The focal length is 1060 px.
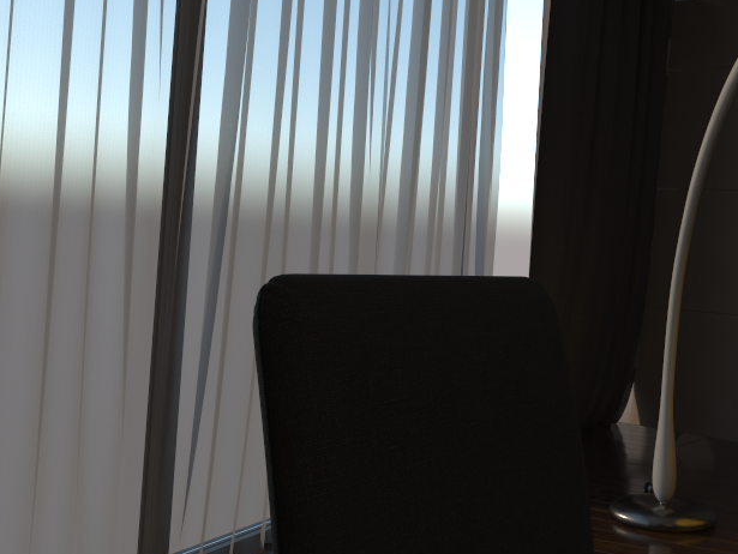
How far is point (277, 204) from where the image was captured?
3.36 meters

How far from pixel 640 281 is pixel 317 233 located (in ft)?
9.14

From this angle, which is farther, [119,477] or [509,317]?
[119,477]

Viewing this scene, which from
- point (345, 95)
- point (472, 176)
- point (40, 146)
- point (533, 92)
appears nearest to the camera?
point (40, 146)

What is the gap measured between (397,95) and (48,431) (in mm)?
1890

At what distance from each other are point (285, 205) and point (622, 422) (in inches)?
136

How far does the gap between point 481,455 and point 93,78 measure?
212 cm

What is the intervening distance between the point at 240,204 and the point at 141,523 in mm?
932

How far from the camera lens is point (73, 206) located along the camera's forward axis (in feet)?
8.69

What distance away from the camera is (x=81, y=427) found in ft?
9.04

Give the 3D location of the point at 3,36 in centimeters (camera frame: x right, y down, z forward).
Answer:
(-77, -52, 241)

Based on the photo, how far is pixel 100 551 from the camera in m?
2.80

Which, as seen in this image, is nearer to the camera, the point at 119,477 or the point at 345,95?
the point at 119,477

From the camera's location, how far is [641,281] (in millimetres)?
5712

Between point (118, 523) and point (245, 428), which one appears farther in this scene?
point (245, 428)

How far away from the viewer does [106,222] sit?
274 centimetres

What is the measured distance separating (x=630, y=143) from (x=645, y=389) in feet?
5.13

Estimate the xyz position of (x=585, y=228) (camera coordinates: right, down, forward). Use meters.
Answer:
(1.03, -0.23, 4.98)

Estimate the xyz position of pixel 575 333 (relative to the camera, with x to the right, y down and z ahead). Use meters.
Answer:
(0.99, 0.28, 5.02)

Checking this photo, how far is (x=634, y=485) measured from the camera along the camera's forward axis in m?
4.48

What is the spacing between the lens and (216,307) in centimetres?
314

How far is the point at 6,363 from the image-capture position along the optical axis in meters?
2.53

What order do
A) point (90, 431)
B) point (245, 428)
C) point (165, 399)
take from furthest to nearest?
point (245, 428), point (165, 399), point (90, 431)
